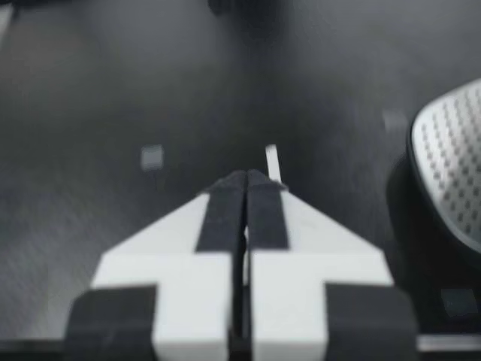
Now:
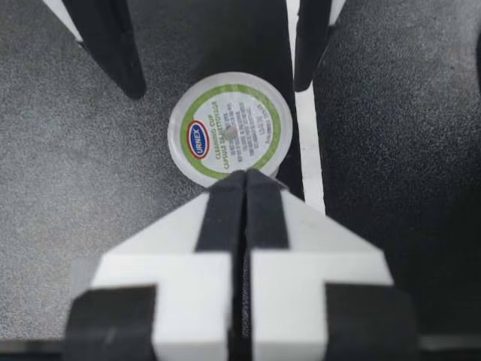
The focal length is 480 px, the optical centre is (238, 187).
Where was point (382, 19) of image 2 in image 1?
[325, 171]
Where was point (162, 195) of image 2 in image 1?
hidden
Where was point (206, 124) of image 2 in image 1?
hidden
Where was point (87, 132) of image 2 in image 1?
hidden
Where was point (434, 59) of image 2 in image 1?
[357, 193]
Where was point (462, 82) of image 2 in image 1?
[376, 206]
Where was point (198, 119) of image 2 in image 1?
hidden
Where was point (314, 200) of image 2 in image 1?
hidden
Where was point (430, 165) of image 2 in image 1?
hidden
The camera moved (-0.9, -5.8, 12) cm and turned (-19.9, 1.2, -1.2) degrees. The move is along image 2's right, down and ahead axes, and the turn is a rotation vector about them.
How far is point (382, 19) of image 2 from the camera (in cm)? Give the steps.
In image 1: (325, 171)
Lens distortion: small
Without the rotation = (325, 171) rotated by (19.9, -1.2, 1.2) degrees = (323, -3)
Disparity in x = 323 − 382 = -59 px
Pixels from centre = 323 − 238 = 85 px
Depth = (focal length × move right − pixels from centre × move ahead) / disparity = (480 × (-0.9) − 85 × 12) / (-59) = (-432 − 1020) / (-59) = -1452 / (-59) = 24.6 cm
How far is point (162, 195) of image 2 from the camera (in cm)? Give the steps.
In image 1: hidden, so can't triangulate
Depth by eye ≈ 22.8 cm
